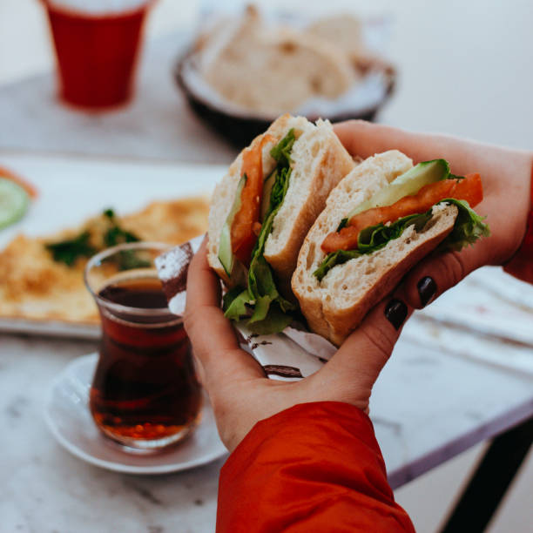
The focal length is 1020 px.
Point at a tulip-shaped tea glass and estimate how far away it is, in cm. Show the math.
Location: (139, 354)
Edge pixels: (124, 244), (155, 449)
Size in pixels = sqrt((155 - 124)**2 + (449 - 244)**2) = 207 px
True size ~ 11.6 cm
Distance = focal length * true size / size in pixels = 1020 * 11.6 / 207 = 57.2 cm
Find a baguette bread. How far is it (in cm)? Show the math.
Location: (365, 270)
Edge pixels: (314, 331), (410, 160)
Size in pixels = sqrt((410 - 314)**2 + (331 - 160)**2) = 196 px
True size ~ 9.8 cm
Distance = focal length * true size / size in pixels = 1020 * 9.8 / 196 = 51.0 cm
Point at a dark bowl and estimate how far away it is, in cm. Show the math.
Location: (258, 124)
Edge pixels: (192, 107), (390, 95)
Size in pixels = sqrt((390 - 192)**2 + (107 - 95)**2) = 198 px
True size ~ 18.2 cm
Distance = focal length * true size / size in pixels = 1020 * 18.2 / 198 = 93.8 cm
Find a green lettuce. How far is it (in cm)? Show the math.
Location: (259, 271)
Edge pixels: (254, 332), (291, 130)
Size in pixels = sqrt((291 - 254)**2 + (332 - 130)**2) = 205 px
True size ~ 10.7 cm
Distance = focal length * true size / size in pixels = 1020 * 10.7 / 205 = 53.2 cm
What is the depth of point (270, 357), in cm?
51.3
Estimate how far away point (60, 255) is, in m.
0.718
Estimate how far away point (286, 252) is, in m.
0.524
